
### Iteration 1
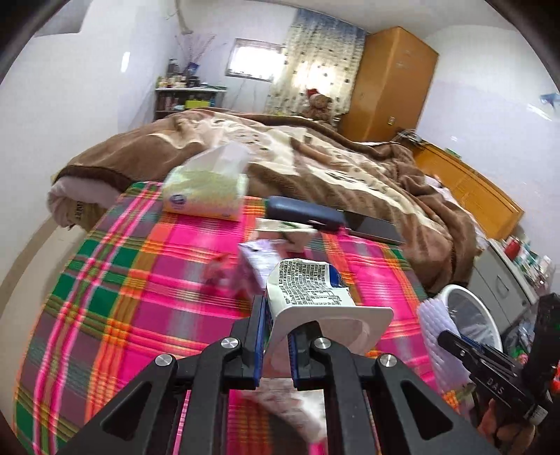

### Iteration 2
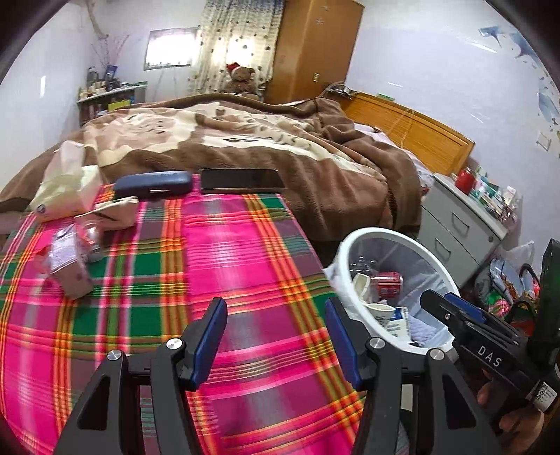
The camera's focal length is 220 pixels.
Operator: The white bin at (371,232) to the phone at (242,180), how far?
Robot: 246 millimeters.
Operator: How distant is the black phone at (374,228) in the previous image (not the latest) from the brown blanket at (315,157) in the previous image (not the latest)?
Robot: 651 millimeters.
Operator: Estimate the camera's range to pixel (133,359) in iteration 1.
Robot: 150 millimeters.
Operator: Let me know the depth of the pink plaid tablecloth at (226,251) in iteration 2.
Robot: 257 millimeters.
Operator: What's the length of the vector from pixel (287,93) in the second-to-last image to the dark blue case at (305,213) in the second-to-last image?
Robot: 2358 millimeters.
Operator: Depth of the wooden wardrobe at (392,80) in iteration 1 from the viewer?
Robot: 1339 millimeters.
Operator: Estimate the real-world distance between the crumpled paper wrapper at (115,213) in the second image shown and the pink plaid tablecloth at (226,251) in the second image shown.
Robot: 162 millimeters.
